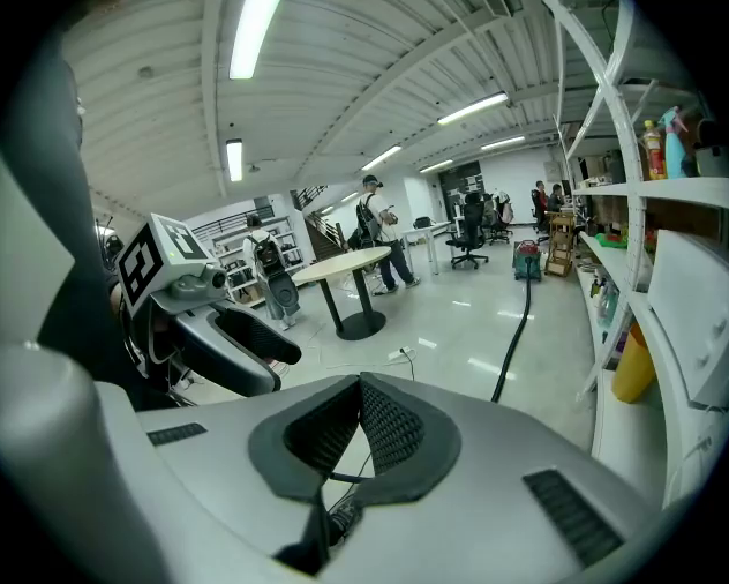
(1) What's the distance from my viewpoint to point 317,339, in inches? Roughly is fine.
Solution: Roughly 75 in
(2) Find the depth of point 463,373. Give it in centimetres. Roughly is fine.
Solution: Roughly 103 cm
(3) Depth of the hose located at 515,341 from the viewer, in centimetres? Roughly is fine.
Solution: Roughly 111 cm
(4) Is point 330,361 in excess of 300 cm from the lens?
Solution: No
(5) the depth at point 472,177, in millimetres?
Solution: Roughly 5091 mm
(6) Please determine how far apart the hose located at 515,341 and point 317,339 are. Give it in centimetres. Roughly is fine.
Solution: Roughly 190 cm
